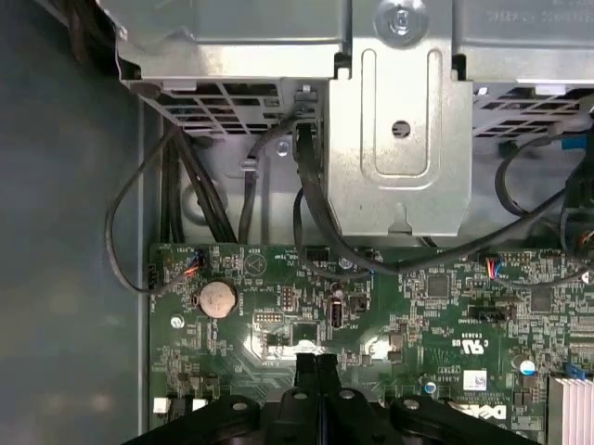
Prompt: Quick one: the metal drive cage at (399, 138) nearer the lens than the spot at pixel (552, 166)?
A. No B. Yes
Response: B

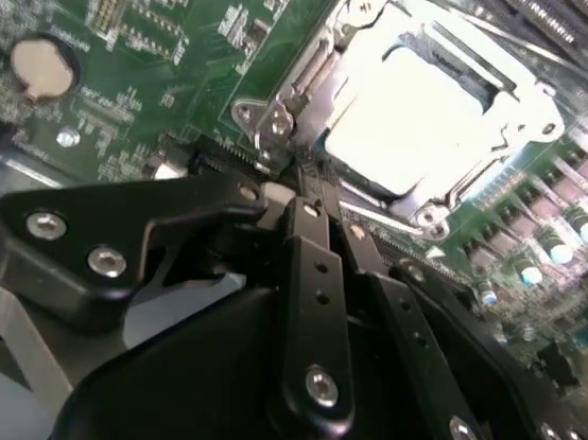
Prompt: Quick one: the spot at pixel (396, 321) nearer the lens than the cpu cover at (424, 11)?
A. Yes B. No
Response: A

